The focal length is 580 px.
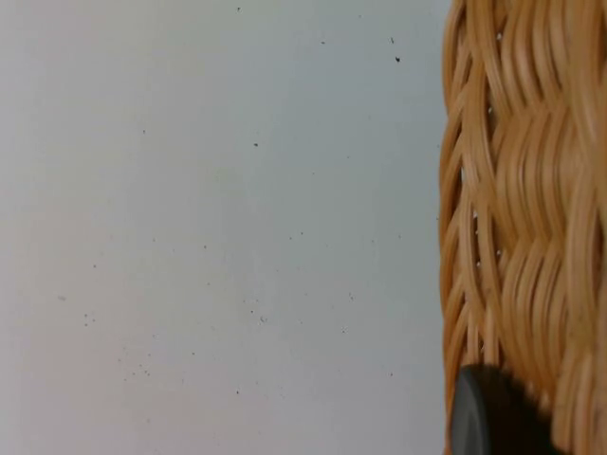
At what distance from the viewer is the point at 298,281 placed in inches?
10.66

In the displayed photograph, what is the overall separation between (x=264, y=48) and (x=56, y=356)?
0.16m

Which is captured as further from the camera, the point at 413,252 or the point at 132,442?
the point at 413,252

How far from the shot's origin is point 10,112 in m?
0.23

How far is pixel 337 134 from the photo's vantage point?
0.935 feet

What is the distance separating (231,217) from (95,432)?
0.10m

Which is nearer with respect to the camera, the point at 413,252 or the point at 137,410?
the point at 137,410

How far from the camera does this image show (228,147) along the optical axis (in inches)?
10.47

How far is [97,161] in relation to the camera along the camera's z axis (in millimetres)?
245

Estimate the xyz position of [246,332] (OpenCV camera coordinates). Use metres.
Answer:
(-0.027, 0.042, 0.261)

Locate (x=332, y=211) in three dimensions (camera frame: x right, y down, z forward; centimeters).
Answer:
(1.2, -1.3, 28.0)

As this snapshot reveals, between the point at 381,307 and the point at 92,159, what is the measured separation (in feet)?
0.49

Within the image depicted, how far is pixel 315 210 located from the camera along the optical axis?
0.28 metres

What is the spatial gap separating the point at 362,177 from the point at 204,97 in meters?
0.09

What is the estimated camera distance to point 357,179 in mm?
287

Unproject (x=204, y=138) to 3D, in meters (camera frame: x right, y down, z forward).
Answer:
(-0.046, -0.045, 0.263)

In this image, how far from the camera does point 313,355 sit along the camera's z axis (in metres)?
0.27

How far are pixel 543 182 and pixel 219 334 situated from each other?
18.4 cm

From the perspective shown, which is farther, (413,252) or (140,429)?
(413,252)

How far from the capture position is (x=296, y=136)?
0.28 meters

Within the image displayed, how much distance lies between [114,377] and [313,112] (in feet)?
0.49
